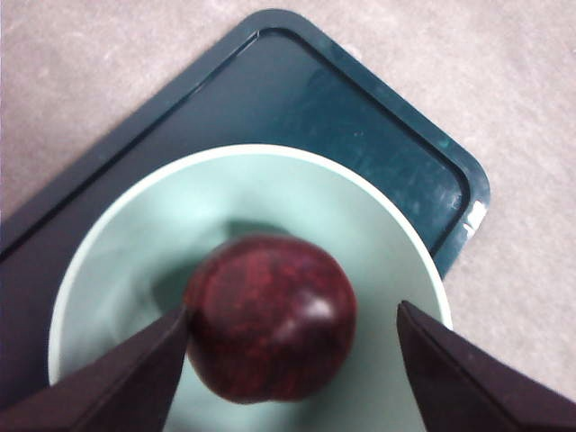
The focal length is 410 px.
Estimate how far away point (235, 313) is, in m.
0.119
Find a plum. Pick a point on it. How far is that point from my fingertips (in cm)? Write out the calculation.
Where the fingertips would meet: at (298, 314), depth ≈ 12.3 cm
Plum: at (269, 316), depth ≈ 11.9 cm
Forward = object depth - fingertip depth = 11.9 - 12.3 = -0.4 cm
Right of the fingertips ≈ -0.8 cm
Down from the fingertips ≈ -0.1 cm
Straight-line distance = sqrt(forward^2 + right^2 + down^2) = sqrt((-0.4)^2 + (-0.8)^2 + (-0.1)^2) = 0.9 cm
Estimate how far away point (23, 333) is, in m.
0.160
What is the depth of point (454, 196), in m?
0.216
